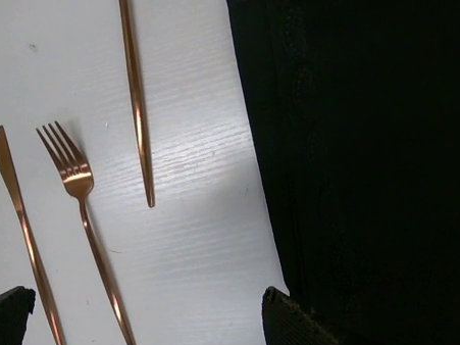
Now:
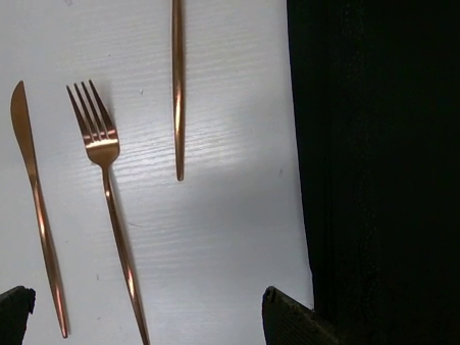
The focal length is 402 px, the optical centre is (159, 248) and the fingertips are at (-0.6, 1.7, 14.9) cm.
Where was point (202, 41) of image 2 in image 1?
[157, 72]
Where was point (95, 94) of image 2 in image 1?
[63, 133]
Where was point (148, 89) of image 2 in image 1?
[113, 122]
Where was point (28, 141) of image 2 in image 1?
[12, 179]
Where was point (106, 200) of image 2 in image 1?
[85, 230]
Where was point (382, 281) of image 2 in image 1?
[359, 295]
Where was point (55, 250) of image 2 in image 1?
[47, 279]
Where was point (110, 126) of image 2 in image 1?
[82, 160]
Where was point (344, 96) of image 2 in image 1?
[296, 113]
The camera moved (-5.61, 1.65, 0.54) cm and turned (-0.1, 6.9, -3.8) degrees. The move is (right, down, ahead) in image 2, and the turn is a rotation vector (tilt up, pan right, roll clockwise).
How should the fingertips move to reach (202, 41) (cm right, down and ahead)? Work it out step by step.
Same point in image 1: (157, 72)
Lens distortion: small
Without the rotation = (157, 72) rotated by (0.1, -6.9, 3.8) degrees = (120, 69)
Parallax in x = 120 - 202 = -82 px
Pixels from centre = 120 - 159 = -39 px
Depth = (focal length × move right - pixels from centre × move ahead) / parallax = (402 × (-5.61) - (-39) × 0.54) / (-82) = (-2255.22 - (-21.06)) / (-82) = -2234.16 / (-82) = 27.2 cm
Right of the camera ≈ 3.0 cm
Down from the camera ≈ -14.1 cm
Offset = (right, down, depth) - fingertips = (3.0, -14.1, 27.2) - (-0.6, 1.7, 14.9) = (3.6, -15.8, 12.3) cm
Between the fingers? no
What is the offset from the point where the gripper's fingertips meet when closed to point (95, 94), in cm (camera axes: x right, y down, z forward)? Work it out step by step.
Same point in image 1: (63, 133)
Lens distortion: small
Without the rotation = (63, 133) rotated by (0.1, -6.9, 3.8) degrees = (18, 120)
Parallax in x = 18 - 95 = -77 px
Pixels from centre = 18 - 159 = -141 px
Depth = (focal length × move right - pixels from centre × move ahead) / parallax = (402 × (-5.61) - (-141) × 0.54) / (-77) = (-2255.22 - (-76.14)) / (-77) = -2179.08 / (-77) = 28.3 cm
Right of the camera = (x - centre x) × depth / focal length = (95 - 159) × 28.3 / 402 = -4.5 cm
Down from the camera = (y - centre y) × depth / focal length = (94 - 248) × 28.3 / 402 = -10.8 cm
Offset = (right, down, depth) - fingertips = (-4.5, -10.8, 28.3) - (-0.6, 1.7, 14.9) = (-3.9, -12.5, 13.4) cm
Between the fingers? no
